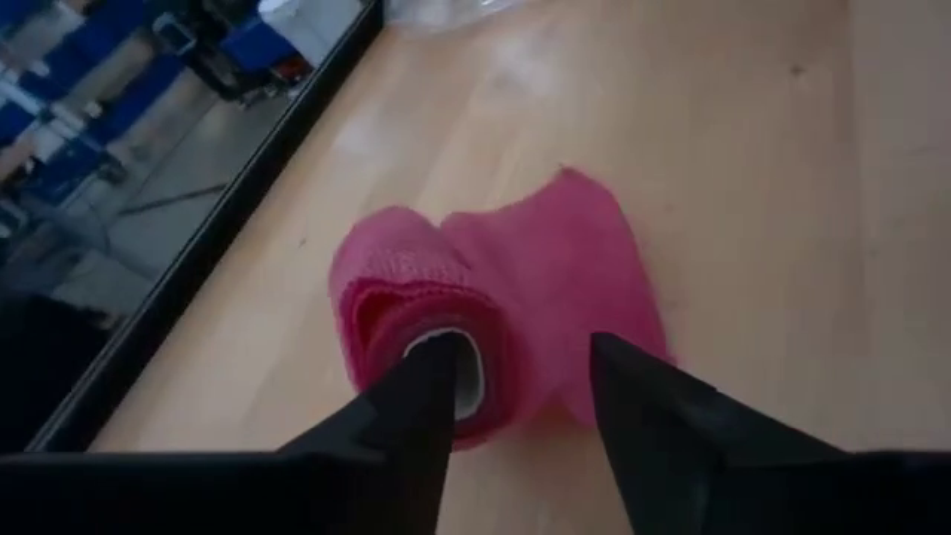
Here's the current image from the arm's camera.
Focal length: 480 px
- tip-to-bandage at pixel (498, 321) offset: left by 6 mm, up by 7 mm and forward by 4 mm
